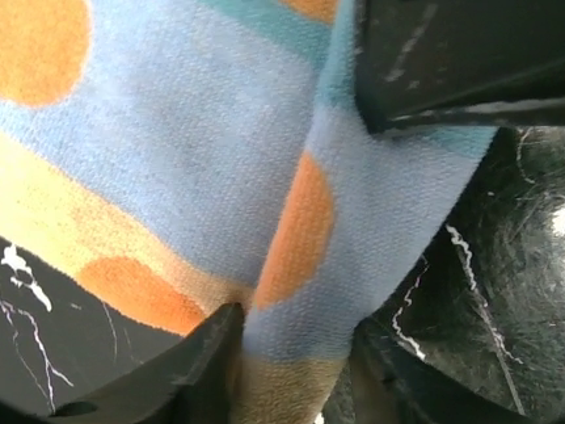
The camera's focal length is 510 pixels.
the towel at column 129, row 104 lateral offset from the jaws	4.3 centimeters to the left
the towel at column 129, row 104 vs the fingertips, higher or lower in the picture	higher
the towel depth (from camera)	13.3 centimeters
